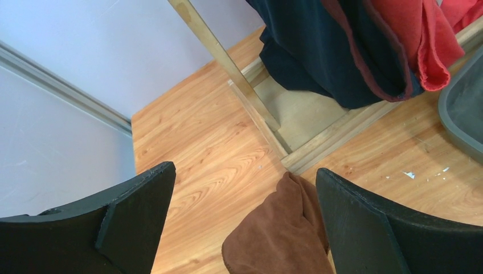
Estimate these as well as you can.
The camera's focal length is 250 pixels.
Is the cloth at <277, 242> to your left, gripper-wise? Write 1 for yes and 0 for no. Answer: 0
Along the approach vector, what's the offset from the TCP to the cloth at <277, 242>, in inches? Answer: 1 in
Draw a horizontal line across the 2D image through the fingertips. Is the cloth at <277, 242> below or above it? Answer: below
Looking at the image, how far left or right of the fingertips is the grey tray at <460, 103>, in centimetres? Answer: 30 cm to the right
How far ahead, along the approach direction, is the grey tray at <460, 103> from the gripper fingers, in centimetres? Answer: 18 cm
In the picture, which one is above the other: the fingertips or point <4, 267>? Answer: the fingertips
